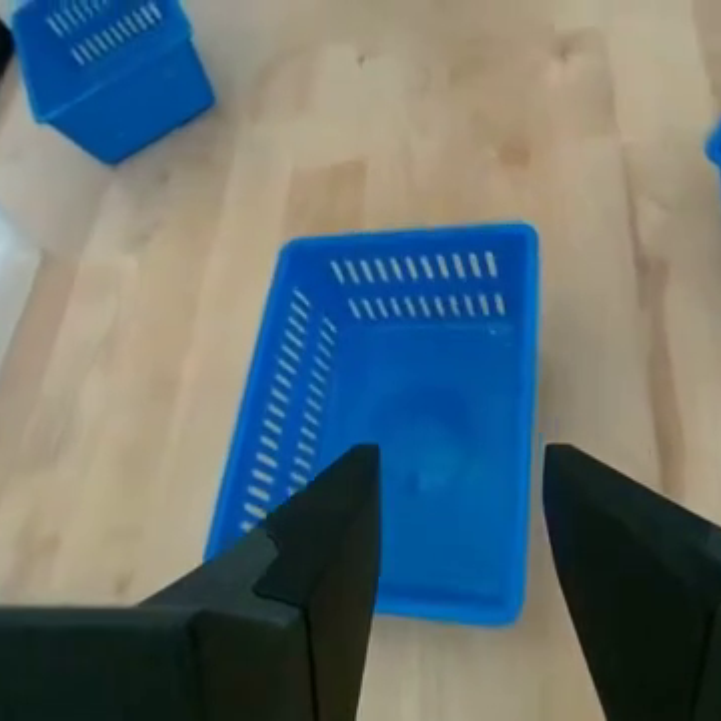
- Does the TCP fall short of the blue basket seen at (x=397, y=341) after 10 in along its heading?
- no
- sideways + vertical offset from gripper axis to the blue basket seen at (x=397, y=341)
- 1.2 cm left; 4.0 cm down
